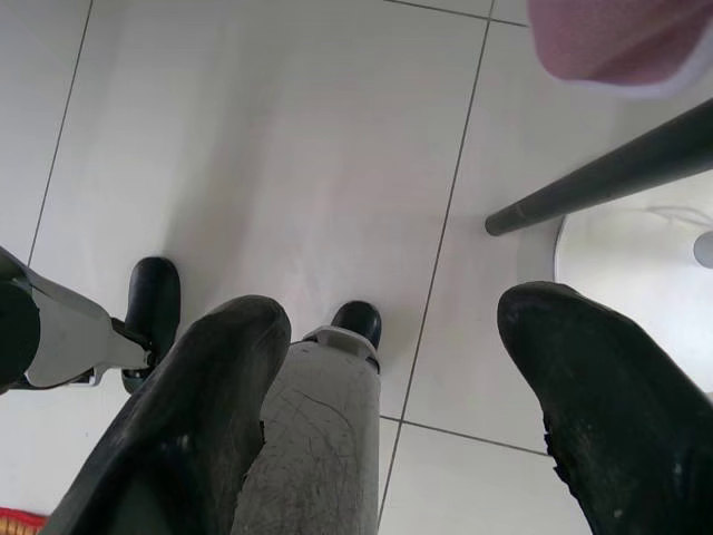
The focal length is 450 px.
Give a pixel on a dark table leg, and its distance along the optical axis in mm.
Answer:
(602, 185), 260 mm

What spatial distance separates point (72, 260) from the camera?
0.63 meters

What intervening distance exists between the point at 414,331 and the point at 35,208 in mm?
561

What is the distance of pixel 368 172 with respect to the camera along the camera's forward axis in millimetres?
615

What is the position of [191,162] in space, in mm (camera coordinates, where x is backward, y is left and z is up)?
(-625, 230, 137)

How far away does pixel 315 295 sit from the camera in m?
0.61

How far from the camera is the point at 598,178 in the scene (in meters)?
0.26

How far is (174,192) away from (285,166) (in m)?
0.16

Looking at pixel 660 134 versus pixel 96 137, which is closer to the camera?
pixel 660 134

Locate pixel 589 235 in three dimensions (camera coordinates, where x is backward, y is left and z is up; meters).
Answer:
(-0.562, -0.294, 0.032)

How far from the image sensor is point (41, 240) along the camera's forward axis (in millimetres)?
632

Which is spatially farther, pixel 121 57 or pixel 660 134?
pixel 121 57

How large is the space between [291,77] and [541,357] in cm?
61.9

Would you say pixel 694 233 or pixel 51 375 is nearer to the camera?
pixel 51 375

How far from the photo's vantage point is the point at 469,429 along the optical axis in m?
0.60

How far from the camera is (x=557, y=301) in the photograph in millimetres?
81

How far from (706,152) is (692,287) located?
0.45 m

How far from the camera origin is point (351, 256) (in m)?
0.61
